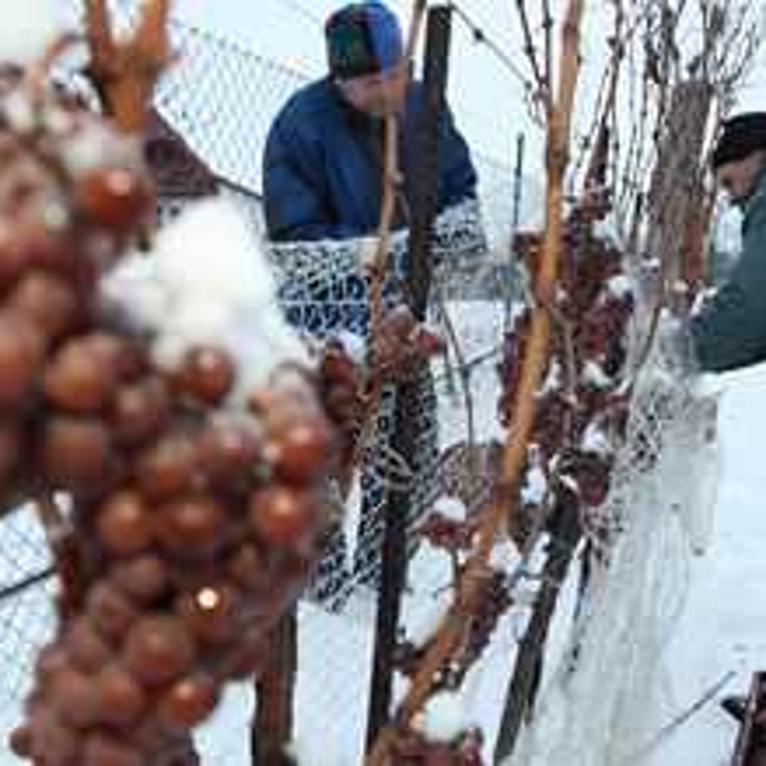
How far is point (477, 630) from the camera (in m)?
1.604
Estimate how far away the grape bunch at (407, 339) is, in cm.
106.5
